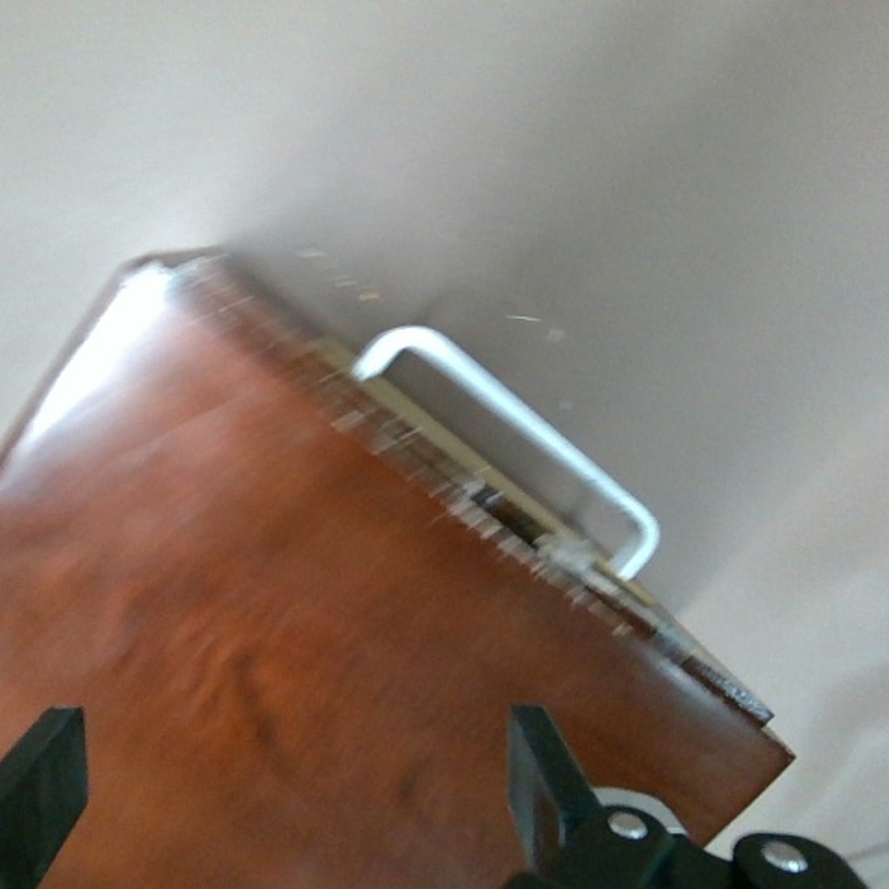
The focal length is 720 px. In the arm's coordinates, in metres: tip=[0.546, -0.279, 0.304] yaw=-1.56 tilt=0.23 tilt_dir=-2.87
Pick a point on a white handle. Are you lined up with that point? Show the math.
White handle: at (639, 550)
Where the gripper would land: (296, 532)
Offset right in the picture: about 0.241 m
Offset up in the picture: about -0.118 m
Picture right, in the arm's axes = (cos(yaw), sin(yaw)) = (cos(-1.56), sin(-1.56)) = (0.011, -1.000)
Picture up, in the arm's axes = (-sin(yaw), cos(yaw)) = (1.000, 0.011)
Move = offset right * picture right + offset up * picture up = 0.241 * (0.011, -1.000) + (-0.118) * (1.000, 0.011) = (-0.115, -0.242) m
New position = tip + move = (0.546, -0.279) + (-0.115, -0.242) = (0.431, -0.521) m
Distance to move = sqrt((-0.115)^2 + (-0.242)^2) = 0.268 m
Lined up (within 0.02 m)? 0.268 >= 0.02, so no
